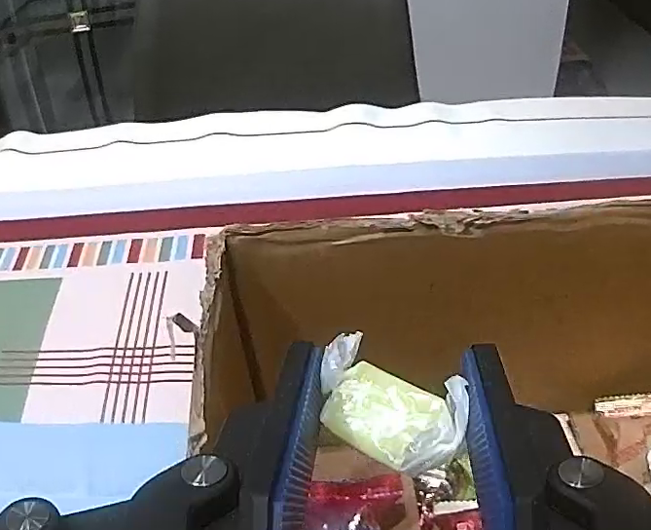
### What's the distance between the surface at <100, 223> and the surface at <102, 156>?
About 10.4 centimetres.

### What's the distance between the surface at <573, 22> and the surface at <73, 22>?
About 231.9 centimetres.

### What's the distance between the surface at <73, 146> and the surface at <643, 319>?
About 51.4 centimetres.

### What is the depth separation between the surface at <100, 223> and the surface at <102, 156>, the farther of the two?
Roughly 7.4 centimetres farther from the camera.

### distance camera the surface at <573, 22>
I'd estimate 258.1 centimetres.

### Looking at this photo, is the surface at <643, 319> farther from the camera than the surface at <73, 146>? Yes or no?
No.

